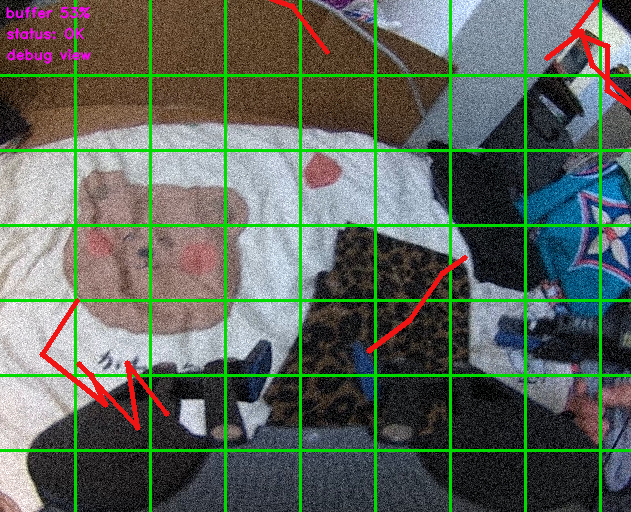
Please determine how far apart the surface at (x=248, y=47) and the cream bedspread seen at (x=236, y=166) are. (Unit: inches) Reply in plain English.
The surface at (x=248, y=47) and the cream bedspread seen at (x=236, y=166) are 9.3 inches apart.
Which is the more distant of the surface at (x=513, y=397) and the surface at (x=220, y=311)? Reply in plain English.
As for the surface at (x=513, y=397) and the surface at (x=220, y=311), the farther away is the surface at (x=220, y=311).
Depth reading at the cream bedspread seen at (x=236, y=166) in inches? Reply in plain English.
The cream bedspread seen at (x=236, y=166) appears at a camera distance of 13.5 inches.
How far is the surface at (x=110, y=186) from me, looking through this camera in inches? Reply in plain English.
Along the camera's viewing axis, the surface at (x=110, y=186) is 10.2 inches out.
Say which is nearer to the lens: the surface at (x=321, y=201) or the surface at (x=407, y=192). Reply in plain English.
Of the surface at (x=321, y=201) and the surface at (x=407, y=192), the camera is closer to the surface at (x=321, y=201).
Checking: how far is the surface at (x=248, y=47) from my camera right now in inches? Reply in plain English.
Looking through the camera, the surface at (x=248, y=47) is about 14.5 inches away.
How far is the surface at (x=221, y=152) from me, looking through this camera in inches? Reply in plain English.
The surface at (x=221, y=152) sits 13.5 inches from the camera.
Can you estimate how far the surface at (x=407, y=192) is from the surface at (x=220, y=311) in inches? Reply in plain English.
The segment joining the surface at (x=220, y=311) and the surface at (x=407, y=192) has a length of 13.3 inches.
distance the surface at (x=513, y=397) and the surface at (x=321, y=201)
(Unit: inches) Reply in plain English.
Taking depth into account, the surface at (x=513, y=397) and the surface at (x=321, y=201) are 12.8 inches apart.
